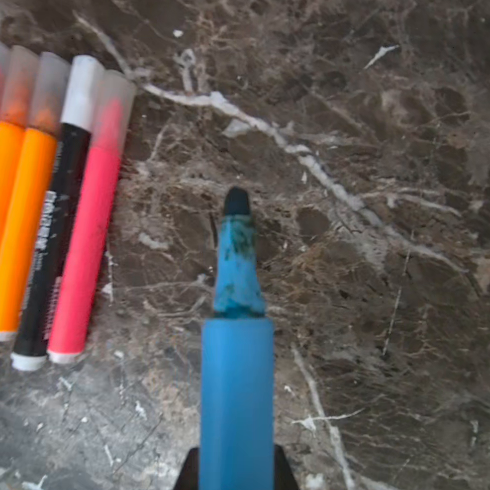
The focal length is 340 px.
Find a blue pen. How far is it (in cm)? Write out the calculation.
Position in the image: (235, 481)
Opposite edges: (201, 381), (273, 382)
Span in pixels = sqrt((273 - 201)**2 + (382 - 381)**2) = 72 px
Physical span ~ 1.4 cm
Depth = focal length * physical span / span in pixels = 340 * 1.4 / 72 = 6.6 cm
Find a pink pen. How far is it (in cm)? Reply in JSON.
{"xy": [115, 99], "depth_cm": 16.5}
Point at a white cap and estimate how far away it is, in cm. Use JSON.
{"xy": [23, 362], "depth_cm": 16.1}
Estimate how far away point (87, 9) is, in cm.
17.6
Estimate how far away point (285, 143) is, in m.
0.167
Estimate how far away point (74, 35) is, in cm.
17.7
